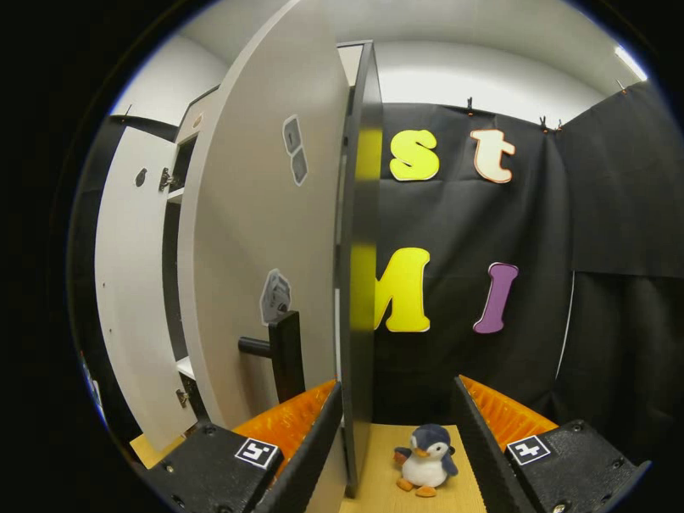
Give me the range from the camera to the toy penguin at (425, 471). [cm]

34 cm

How much distance lies between pixel (585, 382) and the toy penguin at (425, 471), point to point, in cm?

74 cm

Give me the range from the camera to pixel (483, 204). [cm]

78 cm

How far is pixel (573, 238) to pixel (443, 226), in cm?

56 cm

What's the depth of pixel (443, 226) in this frame, in cm?

81 cm

